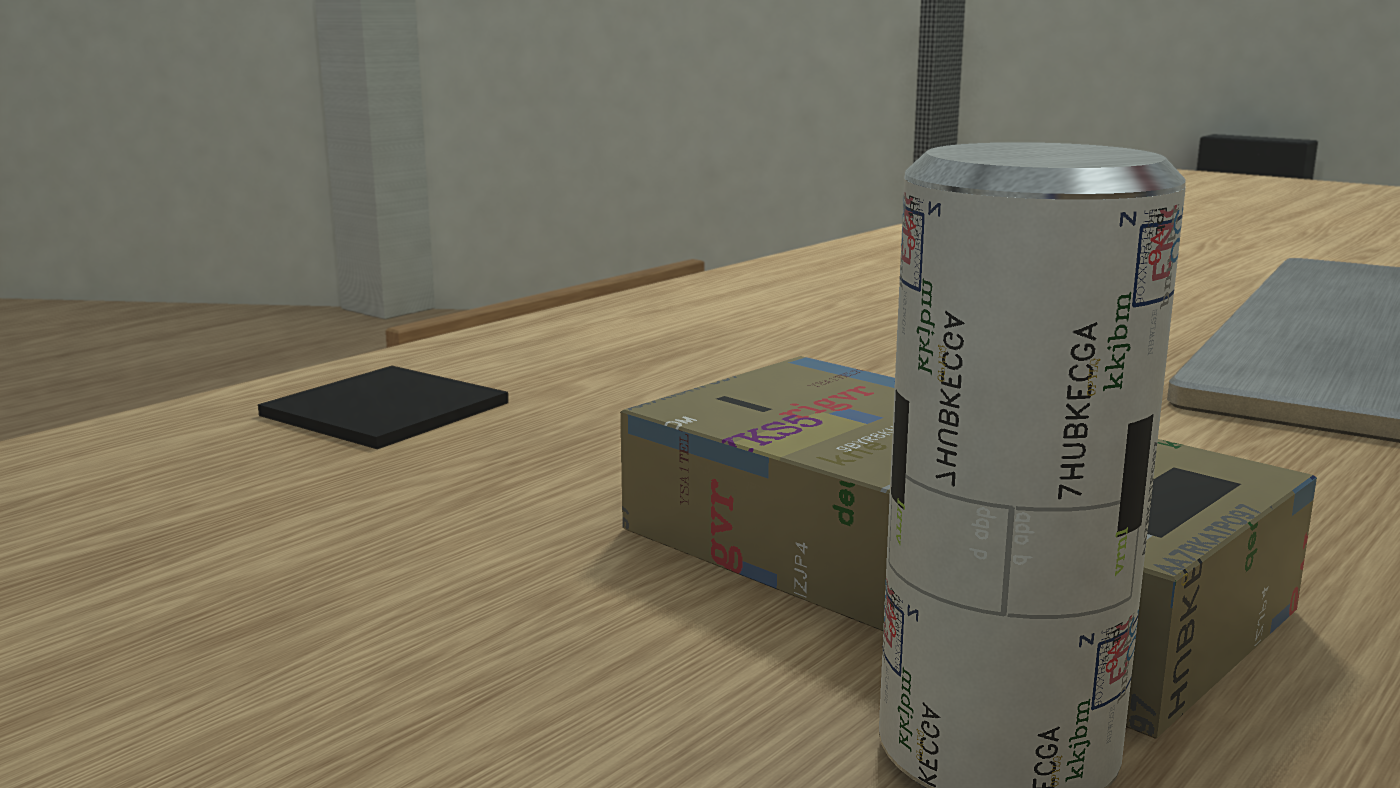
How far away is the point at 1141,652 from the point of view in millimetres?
288

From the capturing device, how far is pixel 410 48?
3.45 m

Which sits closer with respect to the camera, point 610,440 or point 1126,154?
point 1126,154

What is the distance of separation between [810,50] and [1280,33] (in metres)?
1.20

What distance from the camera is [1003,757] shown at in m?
0.26

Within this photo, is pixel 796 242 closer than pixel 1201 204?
No

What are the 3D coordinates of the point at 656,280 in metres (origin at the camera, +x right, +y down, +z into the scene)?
(-0.095, -0.247, 2.749)

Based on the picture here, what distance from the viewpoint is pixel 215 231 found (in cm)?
369.1

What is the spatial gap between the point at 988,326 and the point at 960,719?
0.270ft

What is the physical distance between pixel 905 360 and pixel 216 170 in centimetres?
373.0

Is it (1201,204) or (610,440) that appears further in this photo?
(1201,204)

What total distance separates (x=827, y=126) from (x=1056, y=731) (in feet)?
10.73

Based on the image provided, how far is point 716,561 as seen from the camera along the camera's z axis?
1.249ft

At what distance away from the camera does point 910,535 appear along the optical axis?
25.7 cm

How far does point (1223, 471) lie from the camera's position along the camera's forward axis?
0.34 meters

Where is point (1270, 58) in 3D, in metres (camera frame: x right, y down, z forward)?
(1.466, -0.862, 3.248)

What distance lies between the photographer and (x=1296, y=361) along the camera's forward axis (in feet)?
1.83
